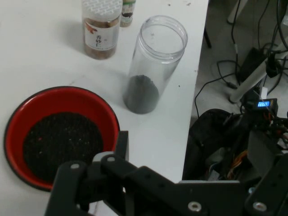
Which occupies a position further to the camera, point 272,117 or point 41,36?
point 272,117

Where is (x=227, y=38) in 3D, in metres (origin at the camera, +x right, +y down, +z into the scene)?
(0.398, -0.331, 1.309)

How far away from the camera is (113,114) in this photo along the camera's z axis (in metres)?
0.408

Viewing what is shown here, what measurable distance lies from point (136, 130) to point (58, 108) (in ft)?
0.434

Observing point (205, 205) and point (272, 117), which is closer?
point (205, 205)

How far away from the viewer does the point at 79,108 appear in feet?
1.423

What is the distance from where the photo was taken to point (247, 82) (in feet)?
3.420

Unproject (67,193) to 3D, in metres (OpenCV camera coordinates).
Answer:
(-0.030, 0.034, 0.108)

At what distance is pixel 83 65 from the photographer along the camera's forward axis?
504 millimetres

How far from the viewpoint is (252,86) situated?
1046 mm

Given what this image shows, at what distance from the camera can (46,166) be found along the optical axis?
0.388 m

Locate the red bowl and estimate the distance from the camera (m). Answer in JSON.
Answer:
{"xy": [58, 135], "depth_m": 0.410}

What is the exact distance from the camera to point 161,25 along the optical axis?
35.2cm

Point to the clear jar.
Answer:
(155,62)

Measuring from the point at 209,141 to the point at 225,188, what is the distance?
809mm

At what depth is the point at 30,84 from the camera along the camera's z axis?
46.9 centimetres

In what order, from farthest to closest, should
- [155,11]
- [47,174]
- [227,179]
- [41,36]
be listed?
[227,179], [155,11], [41,36], [47,174]

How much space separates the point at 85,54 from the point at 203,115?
578mm

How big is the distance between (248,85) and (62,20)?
2.486 feet
